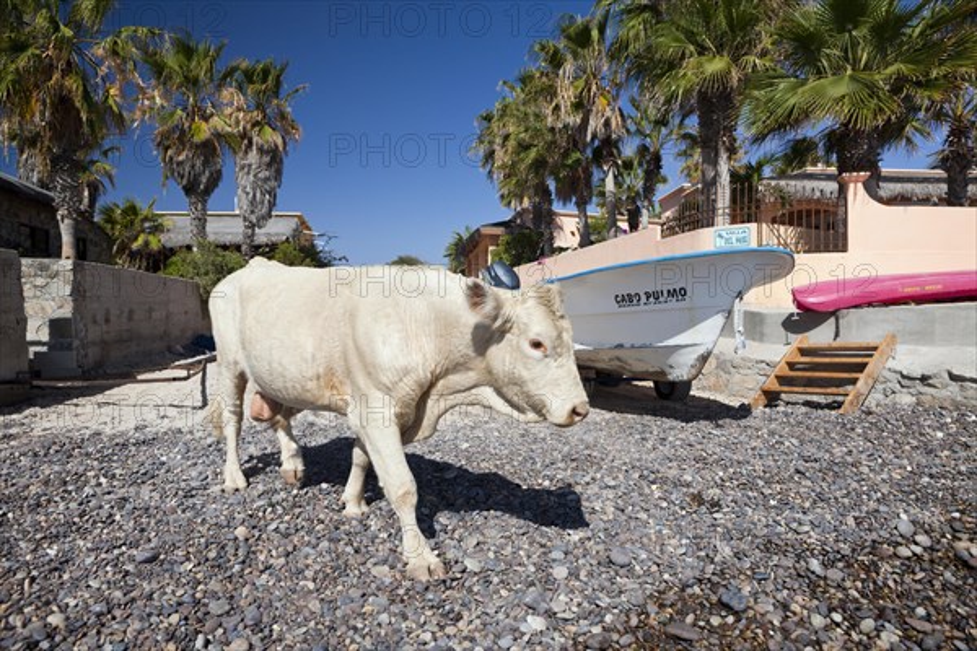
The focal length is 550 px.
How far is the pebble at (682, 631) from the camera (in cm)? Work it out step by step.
Edge pixels: (666, 625), (700, 637)
Physical size ~ 16.5 cm
Apparent size = sqrt((700 - 666)**2 + (637 - 625)**2) = 36 px
Depth = focal length * physical size / apparent size = 550 * 16.5 / 36 = 252.1 cm
